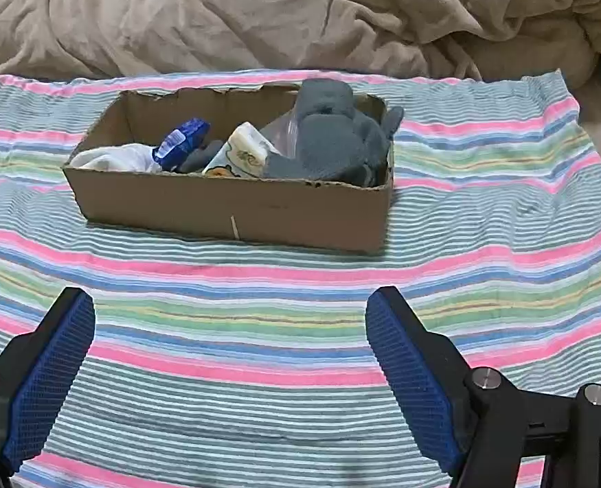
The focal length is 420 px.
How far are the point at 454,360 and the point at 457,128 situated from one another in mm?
387

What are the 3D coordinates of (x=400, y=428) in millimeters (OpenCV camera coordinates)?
(66, 117, 246)

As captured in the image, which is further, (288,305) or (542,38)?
(542,38)

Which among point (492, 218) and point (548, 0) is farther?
point (548, 0)

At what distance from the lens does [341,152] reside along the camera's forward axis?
292 millimetres

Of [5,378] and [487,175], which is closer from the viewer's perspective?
[5,378]

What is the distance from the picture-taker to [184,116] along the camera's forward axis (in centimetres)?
38.5

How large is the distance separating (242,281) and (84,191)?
5.89 inches

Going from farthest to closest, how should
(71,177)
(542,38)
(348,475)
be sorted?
(542,38)
(71,177)
(348,475)

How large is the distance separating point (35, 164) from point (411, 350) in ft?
1.59

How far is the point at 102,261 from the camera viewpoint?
319mm

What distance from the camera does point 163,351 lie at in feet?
0.88

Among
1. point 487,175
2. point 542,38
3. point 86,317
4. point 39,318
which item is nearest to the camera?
point 86,317

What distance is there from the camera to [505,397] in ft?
0.25

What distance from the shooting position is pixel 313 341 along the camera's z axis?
11.03 inches

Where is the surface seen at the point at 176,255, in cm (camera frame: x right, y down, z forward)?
(-9.7, 1.0, 32.4)

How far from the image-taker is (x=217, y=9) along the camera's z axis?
46.0cm

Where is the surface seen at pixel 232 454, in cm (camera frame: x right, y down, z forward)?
(-3.7, 13.3, 24.1)

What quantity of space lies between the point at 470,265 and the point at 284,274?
14.2 centimetres

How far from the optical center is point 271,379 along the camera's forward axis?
26.4 cm

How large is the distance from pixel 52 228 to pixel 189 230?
13.7 cm

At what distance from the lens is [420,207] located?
354 mm

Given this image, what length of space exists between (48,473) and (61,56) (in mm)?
566
